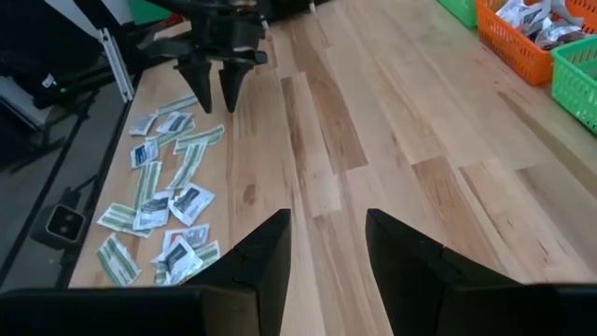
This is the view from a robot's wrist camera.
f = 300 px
Input: After a pan to centre the orange basket at pixel (529, 60) that stops halfway, on which side of centre does the orange basket at pixel (529, 60) remain, right or left?
Output: Right
Input: To turn away from the orange basket at pixel (529, 60), should the wrist camera pan left or right?
Output: Left
Input: To put the green basket at pixel (575, 55) dead centre, is aiming the camera a bit more to the right the correct fix?
Output: Yes
